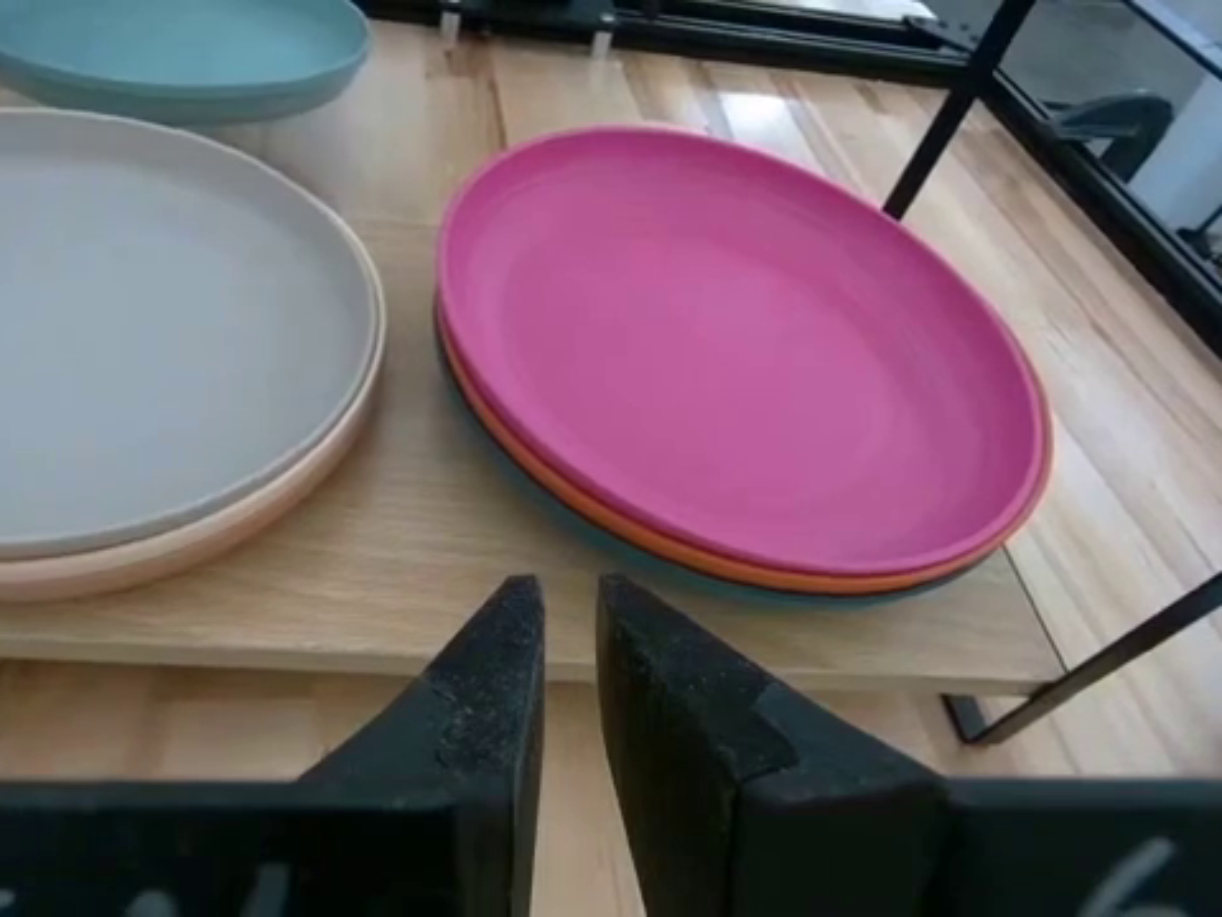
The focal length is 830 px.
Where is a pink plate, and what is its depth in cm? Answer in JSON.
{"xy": [734, 332], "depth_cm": 29.2}
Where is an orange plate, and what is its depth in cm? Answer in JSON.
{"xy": [711, 561], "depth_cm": 20.8}
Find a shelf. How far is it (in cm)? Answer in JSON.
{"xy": [403, 592], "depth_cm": 22.9}
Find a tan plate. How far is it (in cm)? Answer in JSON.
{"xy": [98, 566], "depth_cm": 19.1}
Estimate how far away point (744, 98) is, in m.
0.57
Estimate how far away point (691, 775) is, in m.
0.07
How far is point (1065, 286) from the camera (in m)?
0.48
